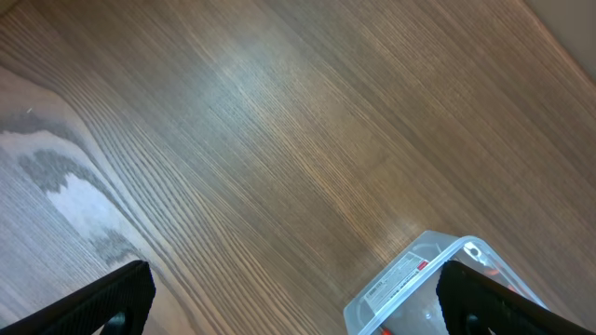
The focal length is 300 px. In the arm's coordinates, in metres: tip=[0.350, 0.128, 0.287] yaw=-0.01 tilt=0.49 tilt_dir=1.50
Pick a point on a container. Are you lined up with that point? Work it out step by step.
Container: at (396, 302)
Going straight down, the gripper lands at: (290, 200)
Error right in the picture ≈ 0.106 m
Error up in the picture ≈ -0.093 m
Picture right, in the arm's axes = (cos(yaw), sin(yaw)) = (cos(-0.01), sin(-0.01)) = (1.000, -0.010)
Picture up, in the arm's axes = (-sin(yaw), cos(yaw)) = (0.010, 1.000)
Move = error right × picture right + error up × picture up = 0.106 × (1.000, -0.010) + (-0.093) × (0.010, 1.000) = (0.105, -0.094) m
Target = tip + move = (0.350, 0.128) + (0.105, -0.094) = (0.455, 0.034) m
Length of the move = √(0.105² + (-0.094)²) = 0.141 m
Lined up (within 0.02 m)? 0.141 ≥ 0.02, so no
